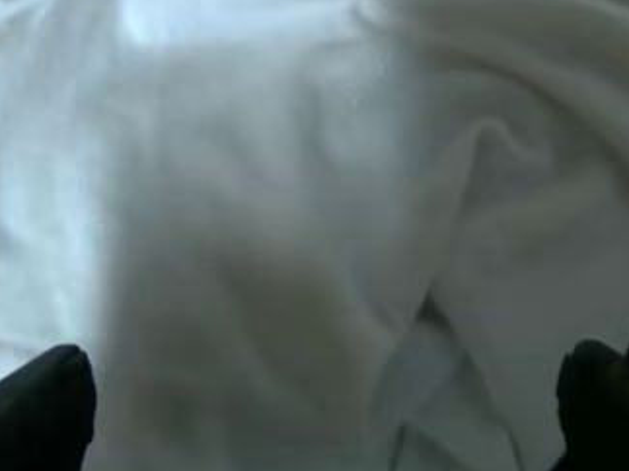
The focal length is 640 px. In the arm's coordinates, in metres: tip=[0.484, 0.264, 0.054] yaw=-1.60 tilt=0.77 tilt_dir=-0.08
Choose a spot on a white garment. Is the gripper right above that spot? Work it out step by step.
White garment: at (374, 57)
Spot straight below the gripper: (315, 374)
Gap right in the picture: about 0.012 m
Gap up in the picture: about 0.070 m
Picture right, in the arm's axes = (cos(yaw), sin(yaw)) = (cos(-1.60), sin(-1.60)) = (-0.029, -1.000)
Picture up, in the arm's axes = (-sin(yaw), cos(yaw)) = (1.000, -0.029)
Move = gap right * picture right + gap up * picture up = 0.012 * (-0.029, -1.000) + 0.070 * (1.000, -0.029) = (0.070, -0.014) m
New position = tip + move = (0.484, 0.264) + (0.070, -0.014) = (0.554, 0.250) m
Distance to move = sqrt(0.070^2 + (-0.014)^2) = 0.071 m
Lined up (within 0.02 m)? 0.071 >= 0.02, so no
